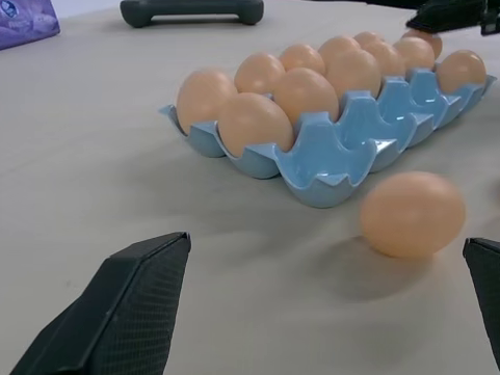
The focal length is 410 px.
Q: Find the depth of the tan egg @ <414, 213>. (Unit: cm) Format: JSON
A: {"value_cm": 17.6}
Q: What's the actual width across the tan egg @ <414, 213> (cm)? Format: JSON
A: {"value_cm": 4.6}
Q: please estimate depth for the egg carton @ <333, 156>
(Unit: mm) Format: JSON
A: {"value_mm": 236}
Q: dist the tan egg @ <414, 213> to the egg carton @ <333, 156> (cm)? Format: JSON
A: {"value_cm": 7.5}
